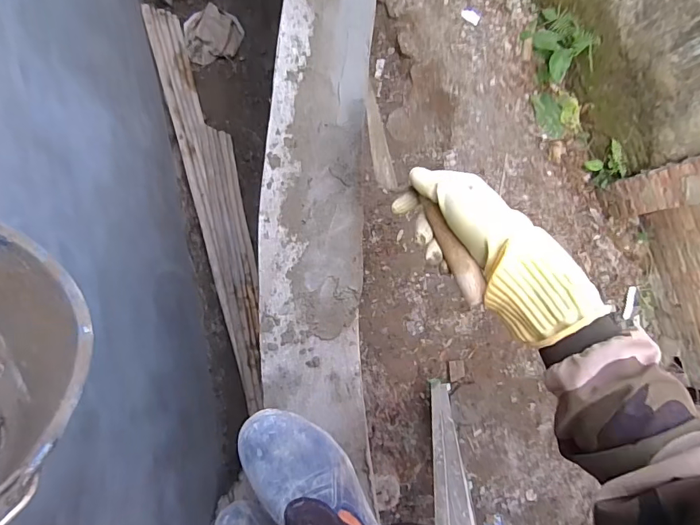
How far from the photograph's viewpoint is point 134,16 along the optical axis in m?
2.35

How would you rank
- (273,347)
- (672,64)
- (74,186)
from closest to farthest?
(273,347), (74,186), (672,64)

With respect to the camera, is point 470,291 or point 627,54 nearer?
point 470,291

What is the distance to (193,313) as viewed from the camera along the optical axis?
236.0cm

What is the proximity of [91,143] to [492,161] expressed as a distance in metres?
2.16

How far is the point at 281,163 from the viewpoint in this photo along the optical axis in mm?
546

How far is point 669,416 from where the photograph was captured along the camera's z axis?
1.068 ft

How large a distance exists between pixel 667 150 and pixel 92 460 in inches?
106.98

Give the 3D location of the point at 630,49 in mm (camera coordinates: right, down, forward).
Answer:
(1430, -1087, 2228)

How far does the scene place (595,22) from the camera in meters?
2.35

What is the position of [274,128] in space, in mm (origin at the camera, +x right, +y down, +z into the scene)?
(-94, -166, 551)

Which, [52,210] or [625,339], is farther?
[52,210]

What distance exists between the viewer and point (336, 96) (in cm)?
55.8

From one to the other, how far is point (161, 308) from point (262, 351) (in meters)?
1.52

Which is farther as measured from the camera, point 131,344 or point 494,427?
point 494,427

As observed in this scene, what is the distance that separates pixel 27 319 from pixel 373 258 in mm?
2346

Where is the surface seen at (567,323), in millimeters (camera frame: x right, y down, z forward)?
(184, 51, 370)

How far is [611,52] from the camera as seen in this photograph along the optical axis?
2.33 m

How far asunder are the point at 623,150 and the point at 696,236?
60.1cm

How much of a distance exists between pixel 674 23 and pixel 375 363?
2.22 meters

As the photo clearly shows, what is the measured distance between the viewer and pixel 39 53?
129.0 centimetres

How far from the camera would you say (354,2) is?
1.842ft

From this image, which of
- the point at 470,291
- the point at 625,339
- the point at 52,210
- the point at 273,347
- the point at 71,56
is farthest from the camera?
the point at 71,56
